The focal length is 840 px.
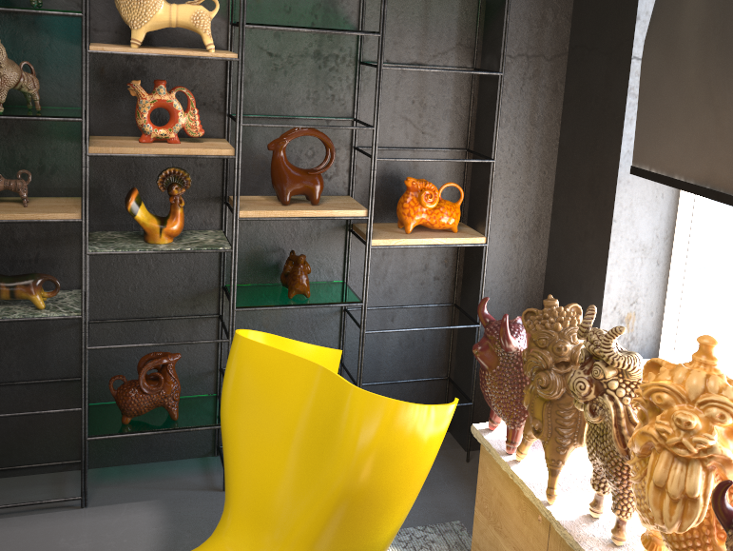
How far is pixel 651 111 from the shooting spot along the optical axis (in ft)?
9.12

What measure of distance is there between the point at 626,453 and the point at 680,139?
1.13 m

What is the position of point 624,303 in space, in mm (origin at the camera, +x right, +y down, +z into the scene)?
(970, 104, 3160)

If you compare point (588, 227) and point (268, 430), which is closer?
point (268, 430)

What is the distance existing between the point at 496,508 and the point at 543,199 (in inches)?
51.7

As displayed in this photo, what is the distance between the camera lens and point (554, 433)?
2.30m

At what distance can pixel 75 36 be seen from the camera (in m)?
2.90

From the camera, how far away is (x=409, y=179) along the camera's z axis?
10.7 ft

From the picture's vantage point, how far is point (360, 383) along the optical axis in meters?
3.33

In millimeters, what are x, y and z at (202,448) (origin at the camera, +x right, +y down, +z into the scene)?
(-659, 688, 3510)

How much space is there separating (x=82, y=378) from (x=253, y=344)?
3.15 ft

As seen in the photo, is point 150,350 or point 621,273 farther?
point 150,350

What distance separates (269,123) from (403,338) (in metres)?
1.09

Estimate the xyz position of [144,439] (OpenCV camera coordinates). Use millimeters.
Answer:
(-868, 633, 3423)

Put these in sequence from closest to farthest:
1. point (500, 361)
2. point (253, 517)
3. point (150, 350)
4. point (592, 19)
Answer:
point (253, 517), point (500, 361), point (592, 19), point (150, 350)

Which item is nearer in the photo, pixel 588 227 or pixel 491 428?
pixel 491 428

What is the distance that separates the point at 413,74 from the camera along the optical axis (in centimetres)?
330

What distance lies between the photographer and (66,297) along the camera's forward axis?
3.08 m

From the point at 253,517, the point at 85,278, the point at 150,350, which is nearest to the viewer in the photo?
the point at 253,517

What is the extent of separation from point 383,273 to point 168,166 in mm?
978

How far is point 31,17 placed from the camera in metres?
2.84

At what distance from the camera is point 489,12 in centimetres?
327

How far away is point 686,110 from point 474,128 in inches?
40.2
